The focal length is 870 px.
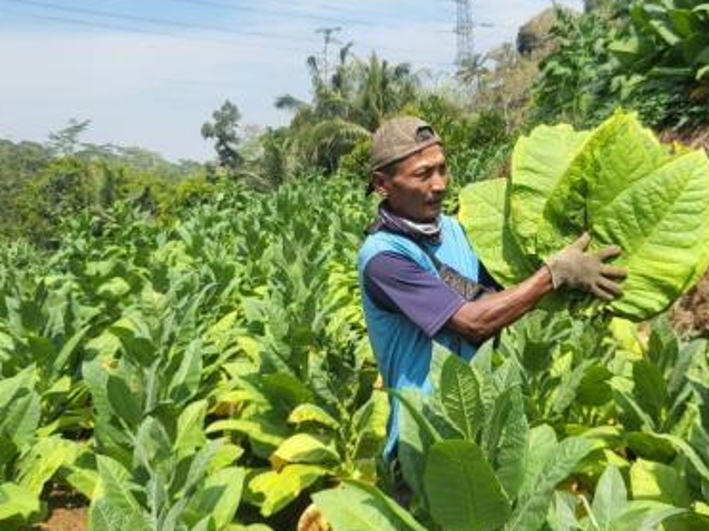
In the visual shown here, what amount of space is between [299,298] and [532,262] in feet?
8.54

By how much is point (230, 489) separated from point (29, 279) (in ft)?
14.4

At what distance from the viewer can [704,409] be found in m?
2.11

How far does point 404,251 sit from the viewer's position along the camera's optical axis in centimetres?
221

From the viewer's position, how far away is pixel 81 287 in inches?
243

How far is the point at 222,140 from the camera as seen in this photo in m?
79.1

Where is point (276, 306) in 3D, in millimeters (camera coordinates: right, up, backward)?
(-332, -176, -3769)

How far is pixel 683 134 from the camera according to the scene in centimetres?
566

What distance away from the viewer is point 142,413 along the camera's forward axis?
3.03 m

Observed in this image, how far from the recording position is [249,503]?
338cm

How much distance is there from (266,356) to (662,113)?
3.61 meters

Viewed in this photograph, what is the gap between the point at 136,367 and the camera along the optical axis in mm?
3296

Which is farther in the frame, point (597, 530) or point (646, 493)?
point (646, 493)

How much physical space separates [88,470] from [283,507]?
30.3 inches

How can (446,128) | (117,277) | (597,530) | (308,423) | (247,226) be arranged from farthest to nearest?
(446,128), (247,226), (117,277), (308,423), (597,530)

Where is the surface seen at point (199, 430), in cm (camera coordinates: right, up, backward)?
(-51, -55, -295)

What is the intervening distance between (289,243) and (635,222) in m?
4.00

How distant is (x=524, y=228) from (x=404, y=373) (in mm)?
668

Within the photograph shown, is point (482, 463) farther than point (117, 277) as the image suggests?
No

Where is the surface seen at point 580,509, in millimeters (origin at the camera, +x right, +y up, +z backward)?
(598, -647, -2260)

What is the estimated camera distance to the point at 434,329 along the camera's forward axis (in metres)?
2.10

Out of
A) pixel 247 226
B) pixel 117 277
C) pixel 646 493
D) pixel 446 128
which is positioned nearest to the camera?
pixel 646 493

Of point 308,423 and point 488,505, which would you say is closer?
point 488,505
